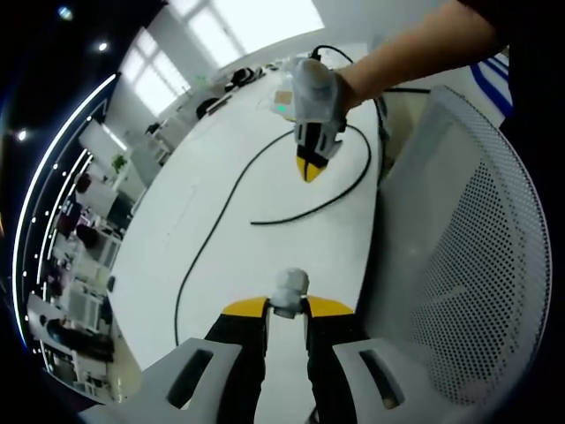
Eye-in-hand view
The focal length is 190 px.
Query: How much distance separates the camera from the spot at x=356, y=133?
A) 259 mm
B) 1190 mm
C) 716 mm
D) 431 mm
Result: D)
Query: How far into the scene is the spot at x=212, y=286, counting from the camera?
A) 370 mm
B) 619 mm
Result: A)
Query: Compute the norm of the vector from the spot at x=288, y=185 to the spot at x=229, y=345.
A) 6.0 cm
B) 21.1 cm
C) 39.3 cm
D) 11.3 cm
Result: C)
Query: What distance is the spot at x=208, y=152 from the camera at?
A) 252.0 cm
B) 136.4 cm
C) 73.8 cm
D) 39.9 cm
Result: C)
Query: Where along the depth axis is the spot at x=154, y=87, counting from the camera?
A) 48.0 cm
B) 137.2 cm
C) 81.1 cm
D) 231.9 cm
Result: D)
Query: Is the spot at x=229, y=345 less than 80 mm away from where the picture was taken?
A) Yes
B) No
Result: A)
